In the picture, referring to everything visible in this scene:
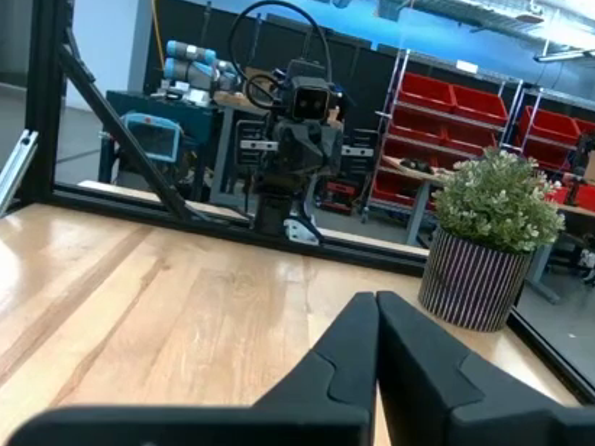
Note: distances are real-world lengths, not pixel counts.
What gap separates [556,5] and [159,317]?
557.9cm

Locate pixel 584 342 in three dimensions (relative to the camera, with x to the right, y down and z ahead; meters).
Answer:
(1.774, 0.739, 2.763)

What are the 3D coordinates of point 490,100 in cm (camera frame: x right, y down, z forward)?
(193.0, -122.4, 458.3)

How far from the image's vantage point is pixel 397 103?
4.54m

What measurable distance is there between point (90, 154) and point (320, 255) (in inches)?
131.63

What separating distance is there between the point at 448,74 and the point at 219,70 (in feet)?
8.97

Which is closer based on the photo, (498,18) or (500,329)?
(500,329)

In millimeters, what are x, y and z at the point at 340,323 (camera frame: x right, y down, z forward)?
(8, 18, 84)

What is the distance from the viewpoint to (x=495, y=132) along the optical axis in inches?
179.17

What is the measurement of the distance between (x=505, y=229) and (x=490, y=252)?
37 mm

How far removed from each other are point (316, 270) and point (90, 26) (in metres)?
4.97

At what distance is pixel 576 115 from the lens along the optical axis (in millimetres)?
4725

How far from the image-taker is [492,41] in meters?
5.03

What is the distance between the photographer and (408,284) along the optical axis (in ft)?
2.44

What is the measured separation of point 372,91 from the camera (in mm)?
4648

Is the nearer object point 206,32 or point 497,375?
point 497,375

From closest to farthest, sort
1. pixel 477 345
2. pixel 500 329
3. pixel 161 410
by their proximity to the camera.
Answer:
pixel 161 410, pixel 477 345, pixel 500 329

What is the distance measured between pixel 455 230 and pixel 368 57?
14.431 feet

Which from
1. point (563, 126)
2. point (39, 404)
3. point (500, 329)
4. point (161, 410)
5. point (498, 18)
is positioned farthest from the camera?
point (498, 18)

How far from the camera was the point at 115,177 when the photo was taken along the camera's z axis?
2.86m

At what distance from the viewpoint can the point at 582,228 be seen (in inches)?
135.62

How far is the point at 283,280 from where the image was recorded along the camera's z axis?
656 mm

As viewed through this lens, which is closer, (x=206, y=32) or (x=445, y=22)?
(x=206, y=32)
